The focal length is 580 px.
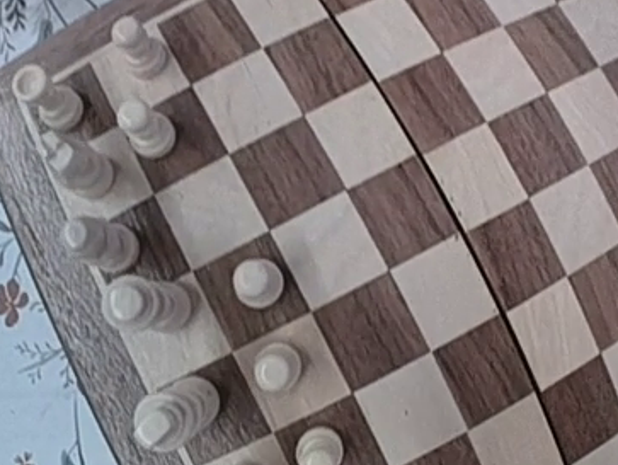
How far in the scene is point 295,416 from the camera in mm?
187

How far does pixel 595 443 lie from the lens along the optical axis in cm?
18.5

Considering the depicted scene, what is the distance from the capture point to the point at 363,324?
192 mm

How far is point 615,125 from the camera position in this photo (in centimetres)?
20.5

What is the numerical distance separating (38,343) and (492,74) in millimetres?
207

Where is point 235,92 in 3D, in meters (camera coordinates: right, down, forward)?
(-0.025, -0.050, 0.205)

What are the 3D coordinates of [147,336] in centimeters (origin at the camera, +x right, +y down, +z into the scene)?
(-5.5, 3.5, 19.1)

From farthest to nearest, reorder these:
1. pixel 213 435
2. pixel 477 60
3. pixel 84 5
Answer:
1. pixel 84 5
2. pixel 477 60
3. pixel 213 435

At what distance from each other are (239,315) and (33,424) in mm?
103

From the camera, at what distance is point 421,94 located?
20.5cm

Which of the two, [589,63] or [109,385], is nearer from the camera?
[109,385]

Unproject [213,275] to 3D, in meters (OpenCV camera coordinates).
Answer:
(-0.032, 0.014, 0.194)

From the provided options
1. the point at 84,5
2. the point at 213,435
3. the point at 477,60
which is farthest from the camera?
the point at 84,5

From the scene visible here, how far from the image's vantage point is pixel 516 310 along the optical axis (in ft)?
0.63

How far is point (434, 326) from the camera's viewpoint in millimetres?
192

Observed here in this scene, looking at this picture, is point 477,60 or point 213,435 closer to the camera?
point 213,435

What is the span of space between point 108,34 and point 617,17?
0.21m

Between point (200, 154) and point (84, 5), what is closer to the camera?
point (200, 154)

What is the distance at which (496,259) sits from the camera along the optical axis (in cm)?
19.5

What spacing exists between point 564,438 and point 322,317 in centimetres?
9.8

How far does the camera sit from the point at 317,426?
0.19 m

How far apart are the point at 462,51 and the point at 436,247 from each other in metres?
0.07

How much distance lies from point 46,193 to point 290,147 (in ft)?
0.30
